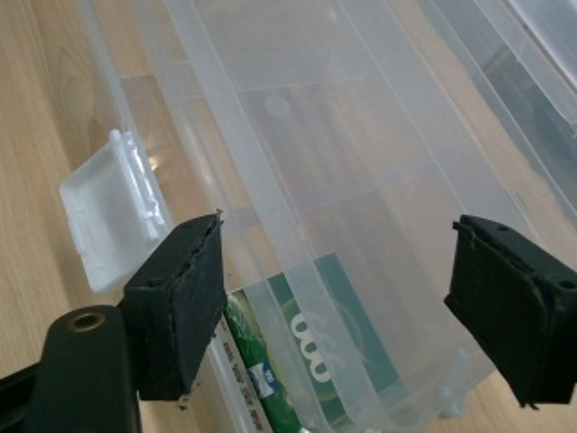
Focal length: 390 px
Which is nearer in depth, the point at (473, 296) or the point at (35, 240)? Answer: point at (473, 296)
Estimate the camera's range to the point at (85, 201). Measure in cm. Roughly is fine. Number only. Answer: 22
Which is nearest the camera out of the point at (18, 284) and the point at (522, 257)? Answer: point at (522, 257)
